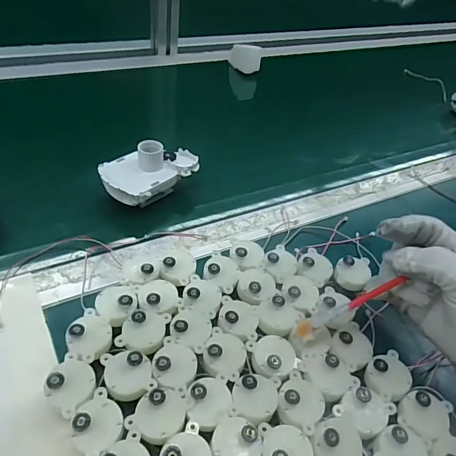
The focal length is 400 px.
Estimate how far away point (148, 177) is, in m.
0.425
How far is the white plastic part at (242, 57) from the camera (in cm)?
74.9
